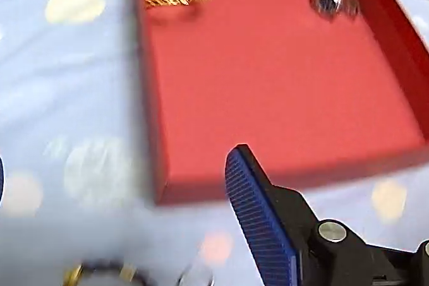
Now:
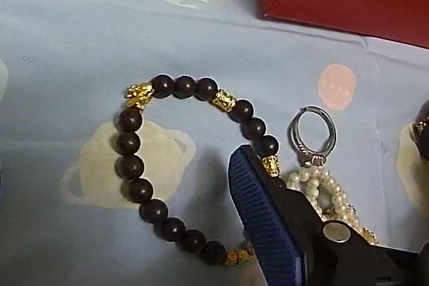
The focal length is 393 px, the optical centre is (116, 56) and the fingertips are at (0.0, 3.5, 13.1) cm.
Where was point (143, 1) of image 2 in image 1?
[72, 213]
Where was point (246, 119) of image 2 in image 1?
[143, 284]
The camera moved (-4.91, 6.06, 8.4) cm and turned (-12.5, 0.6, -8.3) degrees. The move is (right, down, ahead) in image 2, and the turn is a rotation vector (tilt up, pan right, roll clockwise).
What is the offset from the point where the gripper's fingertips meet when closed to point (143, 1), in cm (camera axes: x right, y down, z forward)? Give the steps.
In image 1: (72, 213)
Lens distortion: too large to triangulate
Estimated depth ≈ 15.6 cm
Right of the camera = (x - centre x) * depth / focal length = (143 - 116) * 15.6 / 393 = 1.1 cm
Down from the camera = (y - centre y) * depth / focal length = (1 - 56) * 15.6 / 393 = -2.2 cm
Offset = (right, down, depth) - fingertips = (1.1, -2.2, 15.6) - (0.0, 3.5, 13.1) = (1.1, -5.7, 2.5) cm
Would closing now pinch that exact spot? no
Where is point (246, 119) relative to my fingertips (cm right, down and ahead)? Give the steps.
In image 1: (143, 284)
Lens distortion: significant, but it mostly cancels in the depth
With the camera's turn undone = (143, 284) rotated by (12.5, -0.6, 8.3) degrees = (112, 182)
Shift in x = 112 - 246 = -134 px
Pixels from centre = 112 - 116 = -4 px
Depth = (focal length * move right - pixels from centre * move ahead) / shift = (393 * (-4.91) - (-4) * 8.4) / (-134) = (-1929.63 - (-33.6)) / (-134) = -1896.03 / (-134) = 14.1 cm
Right of the camera ≈ 4.9 cm
Down from the camera ≈ 2.4 cm
Offset = (right, down, depth) - fingertips = (4.9, 2.4, 14.1) - (0.0, 3.5, 13.1) = (4.9, -1.1, 1.0) cm
Would closing now pinch that exact spot? maybe
